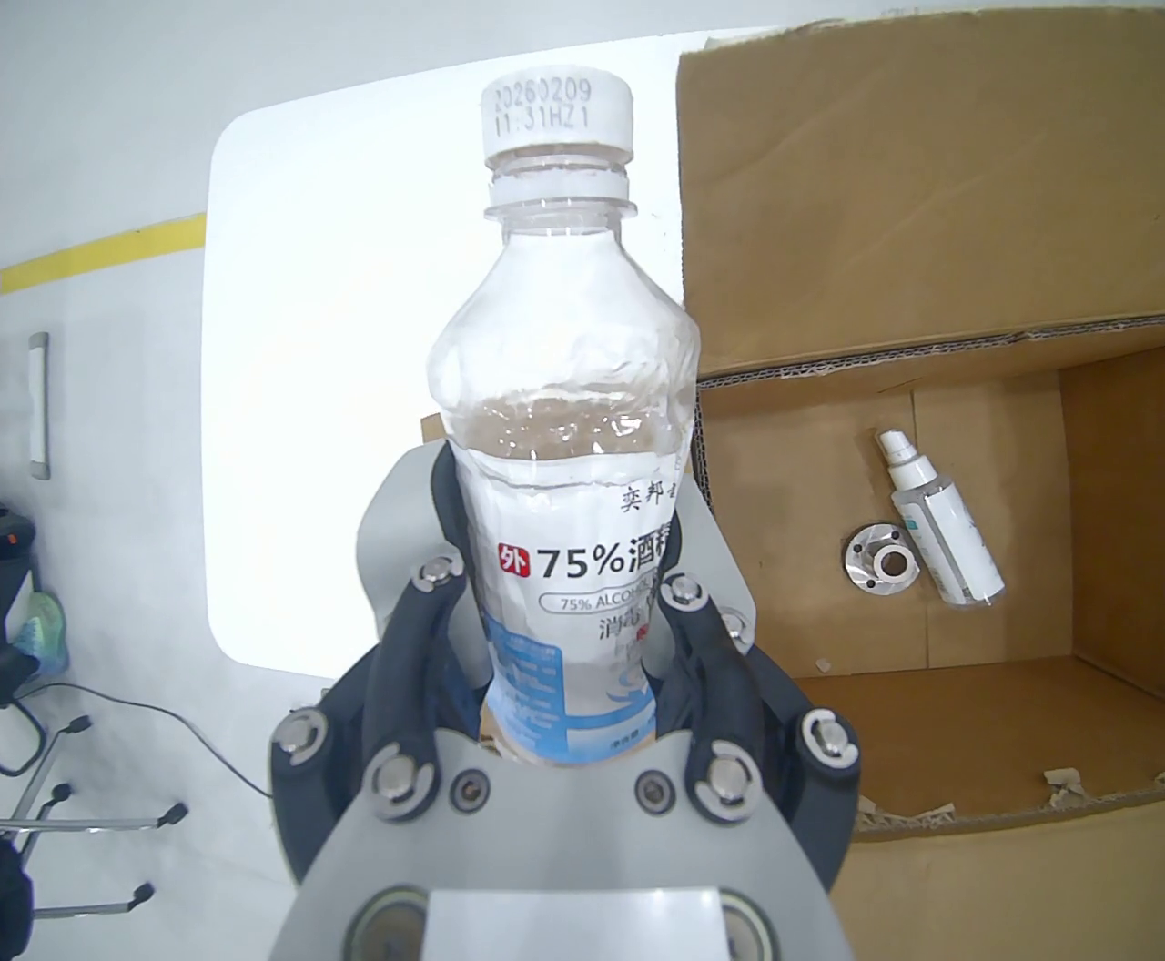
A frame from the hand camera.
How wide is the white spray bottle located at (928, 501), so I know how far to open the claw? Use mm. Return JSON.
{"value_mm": 40}
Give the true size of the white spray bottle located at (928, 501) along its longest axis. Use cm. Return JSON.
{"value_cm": 13.6}
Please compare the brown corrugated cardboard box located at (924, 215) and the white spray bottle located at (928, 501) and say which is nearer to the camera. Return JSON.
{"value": "brown corrugated cardboard box"}
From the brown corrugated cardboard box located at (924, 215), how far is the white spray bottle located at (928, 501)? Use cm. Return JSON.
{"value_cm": 22.8}
